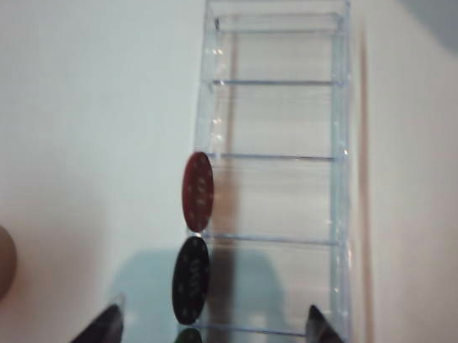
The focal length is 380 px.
what's the forward distance to the black chip from the fingertips along the gripper's pointing direction
Give it in centimetres. Reply in plain English.
6.0 cm forward.
What's the sideways correction so the jaws line up with the black chip? Give it in centimetres. Reply in plain English.
That's 1.7 cm left.
